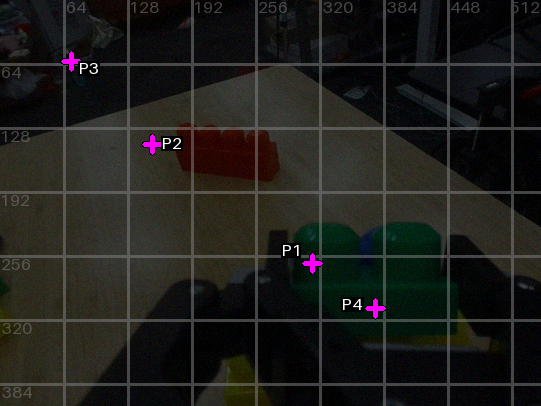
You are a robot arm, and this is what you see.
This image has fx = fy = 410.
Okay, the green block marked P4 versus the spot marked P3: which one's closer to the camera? the green block marked P4
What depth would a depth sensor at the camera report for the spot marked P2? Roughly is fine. 0.6 metres
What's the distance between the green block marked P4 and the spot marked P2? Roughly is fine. 0.5 metres
